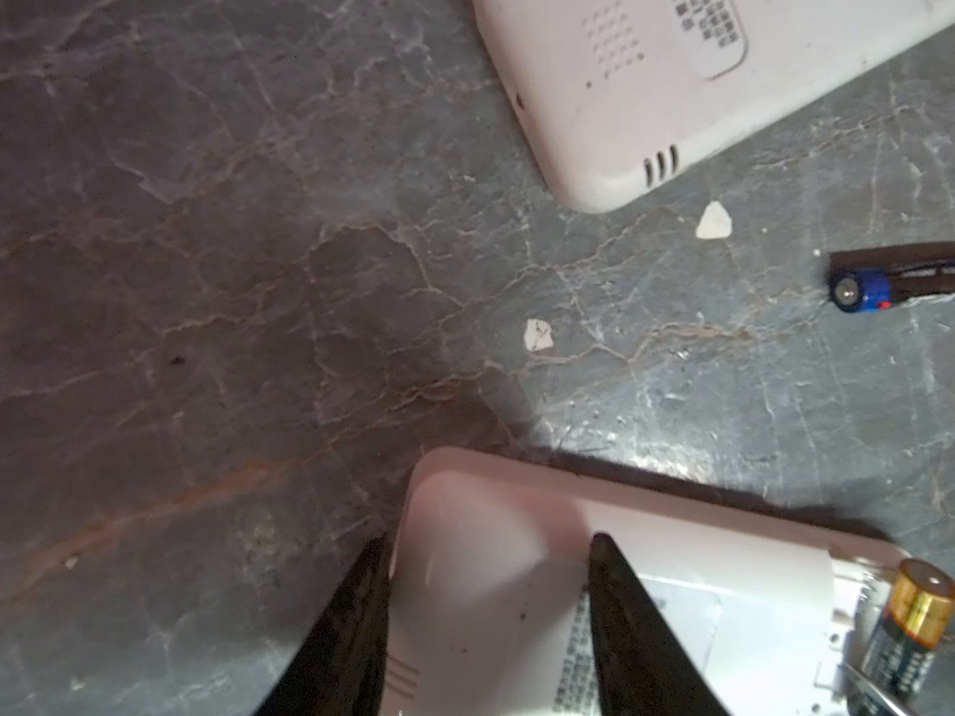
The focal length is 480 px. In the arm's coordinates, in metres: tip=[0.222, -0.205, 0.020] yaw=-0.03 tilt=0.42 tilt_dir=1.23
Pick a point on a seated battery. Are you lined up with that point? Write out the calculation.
Seated battery: at (909, 628)
Spot straight below the gripper: (485, 567)
Error right in the image ≈ 0.095 m
Error up in the image ≈ -0.020 m
Image right, in the arm's axes = (cos(yaw), sin(yaw)) = (cos(-0.03), sin(-0.03)) = (1.000, -0.030)
Image up, in the arm's axes = (-sin(yaw), cos(yaw)) = (0.030, 1.000)
Move = error right × image right + error up × image up = 0.095 × (1.000, -0.030) + (-0.020) × (0.030, 1.000) = (0.094, -0.023) m
Target = tip + move = (0.222, -0.205) + (0.094, -0.023) = (0.316, -0.228) m
Length of the move = √(0.094² + (-0.023)²) = 0.097 m
Lined up (within 0.02 m)? 0.097 ≥ 0.02, so no
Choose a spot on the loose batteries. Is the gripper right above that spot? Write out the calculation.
Loose batteries: at (917, 282)
Spot straight below the gripper: (485, 567)
Error right in the image ≈ 0.102 m
Error up in the image ≈ 0.051 m
Image right, in the arm's axes = (cos(yaw), sin(yaw)) = (cos(-0.03), sin(-0.03)) = (1.000, -0.030)
Image up, in the arm's axes = (-sin(yaw), cos(yaw)) = (0.030, 1.000)
Move = error right × image right + error up × image up = 0.102 × (1.000, -0.030) + 0.051 × (0.030, 1.000) = (0.104, 0.048) m
Target = tip + move = (0.222, -0.205) + (0.104, 0.048) = (0.326, -0.157) m
Length of the move = √(0.104² + 0.048²) = 0.115 m
Lined up (within 0.02 m)? 0.115 ≥ 0.02, so no
